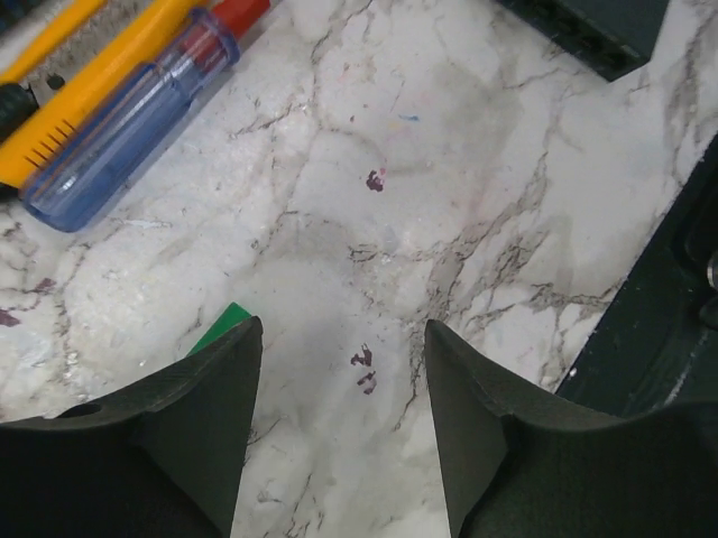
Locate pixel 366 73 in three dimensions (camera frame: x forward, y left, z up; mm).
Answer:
(201, -2, 92)

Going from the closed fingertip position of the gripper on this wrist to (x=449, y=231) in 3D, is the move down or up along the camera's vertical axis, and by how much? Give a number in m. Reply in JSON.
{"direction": "up", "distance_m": 0.039}

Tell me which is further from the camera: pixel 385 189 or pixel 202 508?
pixel 385 189

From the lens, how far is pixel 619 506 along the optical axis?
0.140ft

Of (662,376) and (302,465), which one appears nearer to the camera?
(302,465)

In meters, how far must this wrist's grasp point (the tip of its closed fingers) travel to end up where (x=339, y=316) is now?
0.043

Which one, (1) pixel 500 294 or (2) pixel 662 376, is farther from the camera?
(2) pixel 662 376

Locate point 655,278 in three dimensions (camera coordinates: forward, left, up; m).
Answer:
(0.248, -0.167, -0.002)

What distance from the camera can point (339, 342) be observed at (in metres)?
0.191

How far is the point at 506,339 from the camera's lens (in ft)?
0.711

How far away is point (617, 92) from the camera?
0.246 m

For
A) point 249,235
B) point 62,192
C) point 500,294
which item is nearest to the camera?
point 62,192

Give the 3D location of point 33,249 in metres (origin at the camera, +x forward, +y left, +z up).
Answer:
(0.159, 0.120, 0.009)

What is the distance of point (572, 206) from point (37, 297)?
24.6cm

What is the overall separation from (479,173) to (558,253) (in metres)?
0.060

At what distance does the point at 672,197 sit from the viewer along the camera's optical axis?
255 millimetres

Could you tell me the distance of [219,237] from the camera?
0.585 feet

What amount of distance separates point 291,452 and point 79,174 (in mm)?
133

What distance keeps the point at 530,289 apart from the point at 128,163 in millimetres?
188

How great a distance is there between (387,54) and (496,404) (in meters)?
0.179

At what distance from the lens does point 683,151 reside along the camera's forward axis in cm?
25.9

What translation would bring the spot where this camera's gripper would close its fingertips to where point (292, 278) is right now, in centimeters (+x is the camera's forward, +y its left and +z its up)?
(3.7, 2.3, 1.7)

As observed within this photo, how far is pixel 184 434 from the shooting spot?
85 mm

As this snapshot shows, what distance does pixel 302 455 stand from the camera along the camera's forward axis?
184 millimetres

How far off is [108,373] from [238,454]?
7.7 cm

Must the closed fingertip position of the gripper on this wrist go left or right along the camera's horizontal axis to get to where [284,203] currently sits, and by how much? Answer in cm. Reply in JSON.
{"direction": "left", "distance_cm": 2.7}

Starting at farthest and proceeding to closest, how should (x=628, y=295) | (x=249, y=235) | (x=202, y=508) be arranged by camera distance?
1. (x=628, y=295)
2. (x=249, y=235)
3. (x=202, y=508)
